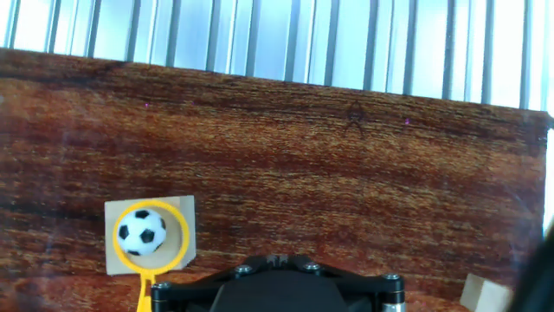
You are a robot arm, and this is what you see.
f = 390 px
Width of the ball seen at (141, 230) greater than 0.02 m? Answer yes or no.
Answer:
Yes.
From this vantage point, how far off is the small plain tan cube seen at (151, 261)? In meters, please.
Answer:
0.318 m.
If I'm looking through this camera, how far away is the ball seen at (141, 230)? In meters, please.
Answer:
0.290 m.
